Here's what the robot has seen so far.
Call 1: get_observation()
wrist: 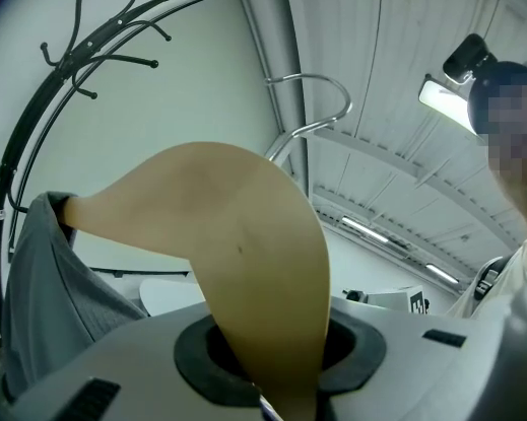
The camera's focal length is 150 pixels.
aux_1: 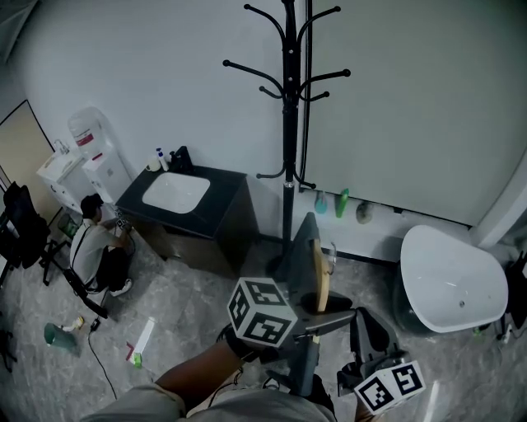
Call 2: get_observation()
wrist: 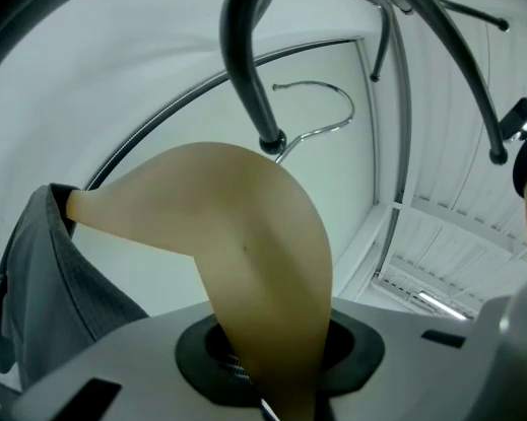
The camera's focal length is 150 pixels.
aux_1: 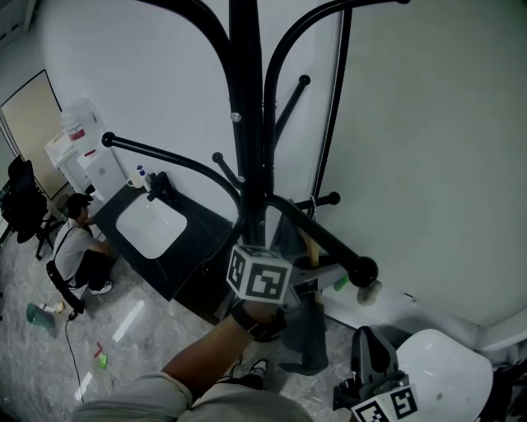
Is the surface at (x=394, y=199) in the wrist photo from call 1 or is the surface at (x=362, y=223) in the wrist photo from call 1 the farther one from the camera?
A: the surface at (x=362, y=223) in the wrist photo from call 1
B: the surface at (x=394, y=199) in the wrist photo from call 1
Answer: A
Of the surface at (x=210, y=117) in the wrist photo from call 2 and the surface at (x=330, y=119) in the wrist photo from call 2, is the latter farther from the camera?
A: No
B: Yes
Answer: B
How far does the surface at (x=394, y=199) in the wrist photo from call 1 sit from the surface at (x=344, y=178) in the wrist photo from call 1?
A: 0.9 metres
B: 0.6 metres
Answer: A
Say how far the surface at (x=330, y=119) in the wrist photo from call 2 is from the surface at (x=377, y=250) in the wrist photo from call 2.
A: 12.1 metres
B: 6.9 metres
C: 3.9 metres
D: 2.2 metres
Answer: D
